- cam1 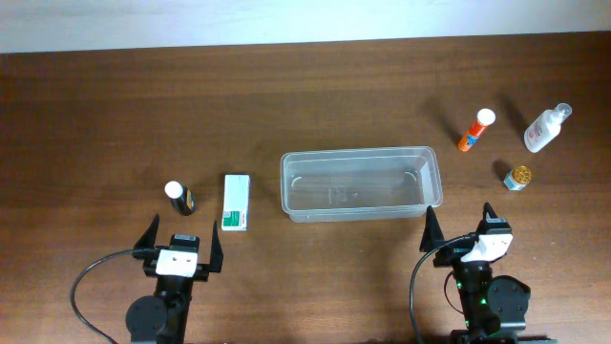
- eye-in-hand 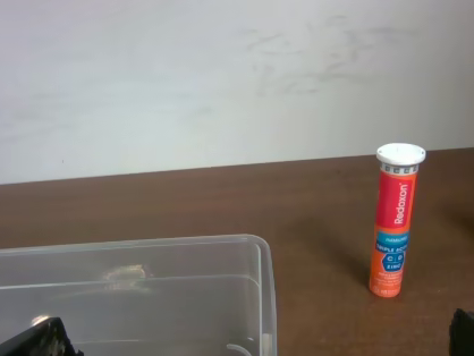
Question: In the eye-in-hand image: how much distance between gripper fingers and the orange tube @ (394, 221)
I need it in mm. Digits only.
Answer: 233

